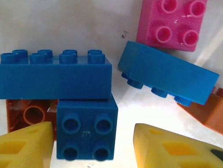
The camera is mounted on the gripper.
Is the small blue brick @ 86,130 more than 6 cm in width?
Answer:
No
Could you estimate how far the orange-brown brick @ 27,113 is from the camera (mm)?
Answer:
104 mm
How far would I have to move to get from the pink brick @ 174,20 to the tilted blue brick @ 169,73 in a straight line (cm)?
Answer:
3.1 cm
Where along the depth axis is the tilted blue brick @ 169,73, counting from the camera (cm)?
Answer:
9.2 cm
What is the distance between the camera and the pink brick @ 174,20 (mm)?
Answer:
98 mm
